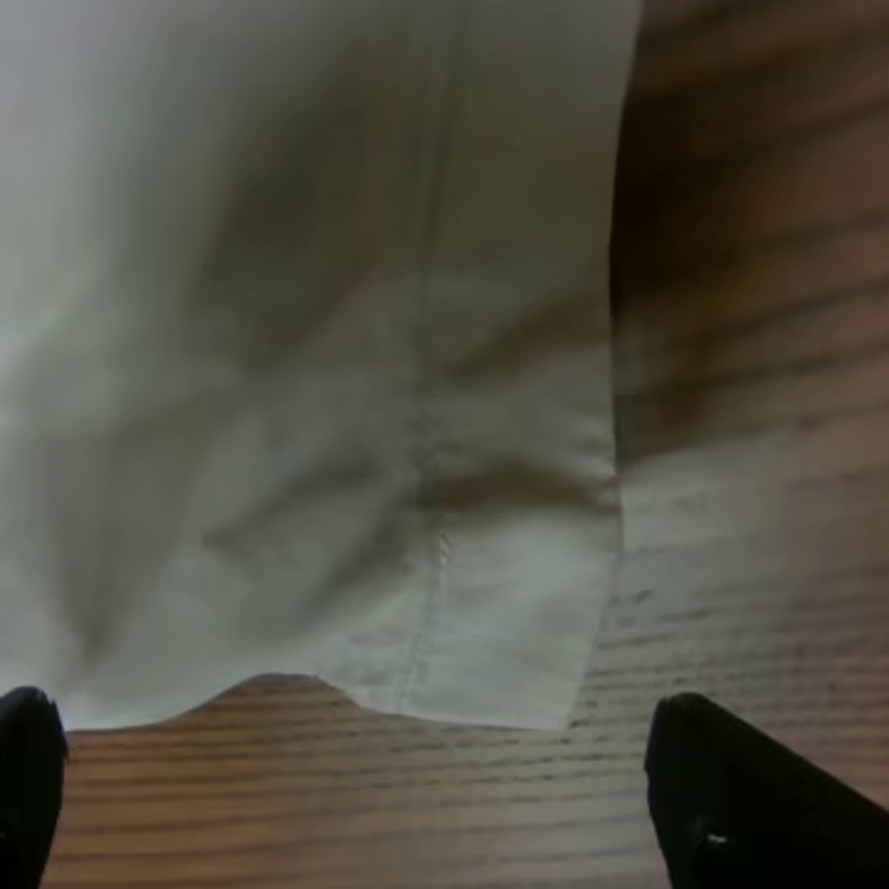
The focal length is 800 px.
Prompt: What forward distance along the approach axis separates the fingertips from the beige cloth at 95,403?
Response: ~4.0 cm

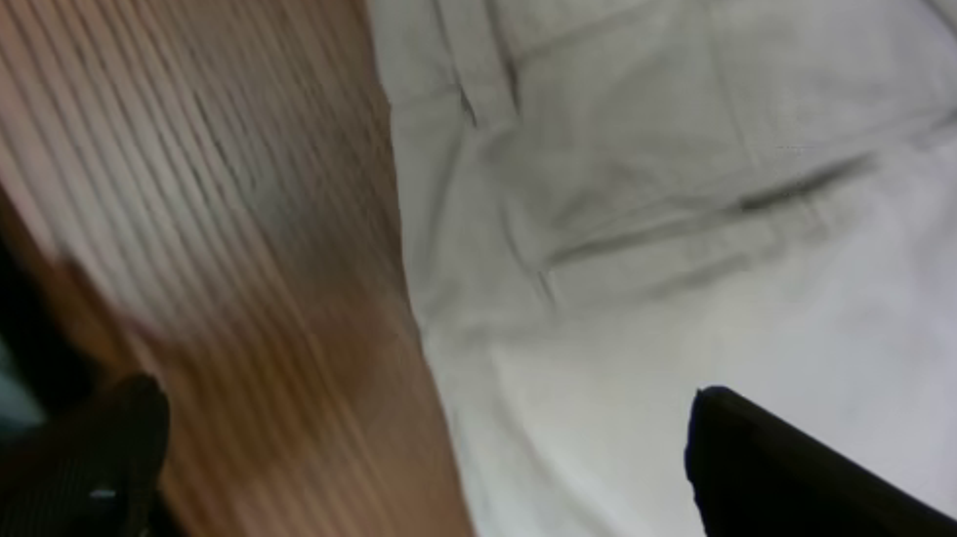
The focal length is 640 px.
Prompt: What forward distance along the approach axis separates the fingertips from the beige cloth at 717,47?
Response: ~11.5 cm

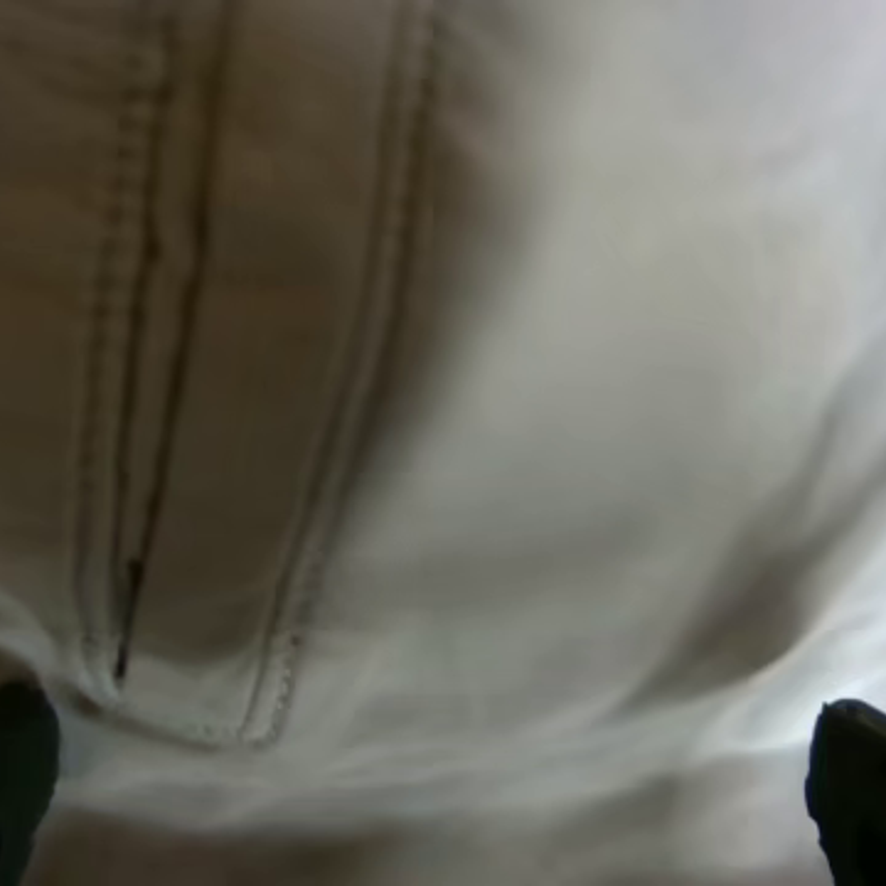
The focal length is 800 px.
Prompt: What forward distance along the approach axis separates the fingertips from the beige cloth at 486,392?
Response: ~1.4 cm

